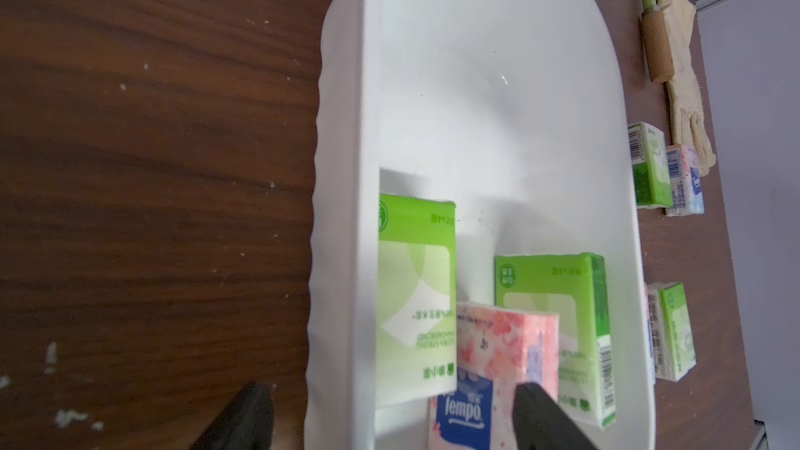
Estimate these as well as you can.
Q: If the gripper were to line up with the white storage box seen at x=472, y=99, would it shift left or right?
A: Right
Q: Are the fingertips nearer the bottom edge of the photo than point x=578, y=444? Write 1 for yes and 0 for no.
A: 0
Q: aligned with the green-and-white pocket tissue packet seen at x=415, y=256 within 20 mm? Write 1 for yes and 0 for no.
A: 1
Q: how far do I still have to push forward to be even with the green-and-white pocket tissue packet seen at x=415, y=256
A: Roughly 4.7 cm
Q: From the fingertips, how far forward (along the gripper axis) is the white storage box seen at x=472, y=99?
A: Roughly 15.1 cm
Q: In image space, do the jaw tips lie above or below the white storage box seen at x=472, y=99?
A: Below
